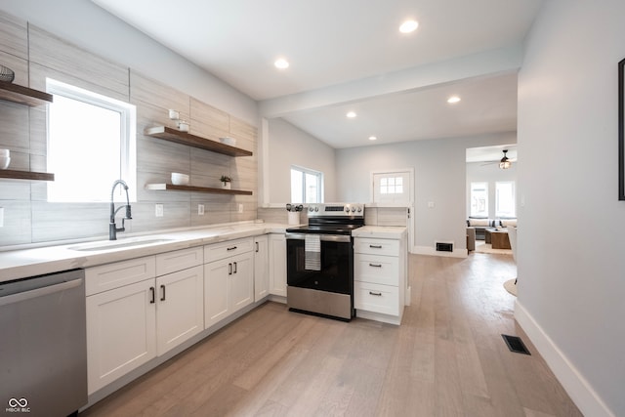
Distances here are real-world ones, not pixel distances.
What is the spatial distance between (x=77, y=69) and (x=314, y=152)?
4.40 meters

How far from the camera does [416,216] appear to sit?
601 centimetres

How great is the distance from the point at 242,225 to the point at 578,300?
3.00 m

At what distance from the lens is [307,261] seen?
2.62 m

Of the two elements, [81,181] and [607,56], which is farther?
[81,181]

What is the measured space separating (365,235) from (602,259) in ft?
4.94

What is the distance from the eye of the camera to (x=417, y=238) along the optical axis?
598cm

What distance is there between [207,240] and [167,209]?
0.65 meters

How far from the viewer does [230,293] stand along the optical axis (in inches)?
93.7

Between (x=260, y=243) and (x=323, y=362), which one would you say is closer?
(x=323, y=362)

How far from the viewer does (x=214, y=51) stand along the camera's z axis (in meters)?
2.50

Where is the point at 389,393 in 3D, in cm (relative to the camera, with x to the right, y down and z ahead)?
(47, 113, 156)

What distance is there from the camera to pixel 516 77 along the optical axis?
3010mm

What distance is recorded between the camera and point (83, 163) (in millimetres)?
1928

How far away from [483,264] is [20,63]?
6356 mm

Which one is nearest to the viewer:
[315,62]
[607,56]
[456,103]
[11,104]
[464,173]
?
[607,56]

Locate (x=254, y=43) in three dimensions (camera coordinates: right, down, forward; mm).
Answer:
(-545, -1548, 2393)

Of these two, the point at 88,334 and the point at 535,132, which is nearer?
the point at 88,334

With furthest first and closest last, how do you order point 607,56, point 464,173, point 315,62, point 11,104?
point 464,173, point 315,62, point 11,104, point 607,56

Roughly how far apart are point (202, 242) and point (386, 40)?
2407 mm

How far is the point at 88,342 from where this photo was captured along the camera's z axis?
4.43 ft

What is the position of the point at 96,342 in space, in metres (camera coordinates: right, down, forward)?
(-1.18, 0.73, 1.39)

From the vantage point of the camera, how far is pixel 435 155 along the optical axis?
587 cm
